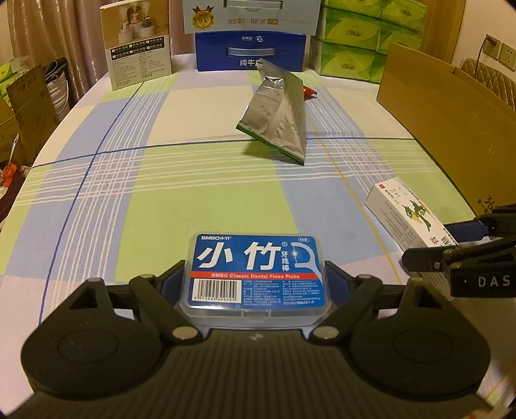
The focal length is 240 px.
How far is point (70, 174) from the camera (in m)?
0.230
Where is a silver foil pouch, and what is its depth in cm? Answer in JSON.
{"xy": [273, 118], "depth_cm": 25.2}
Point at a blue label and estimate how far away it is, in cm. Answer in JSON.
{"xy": [257, 272], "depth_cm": 12.9}
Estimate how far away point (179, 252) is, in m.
0.176
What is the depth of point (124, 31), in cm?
31.1
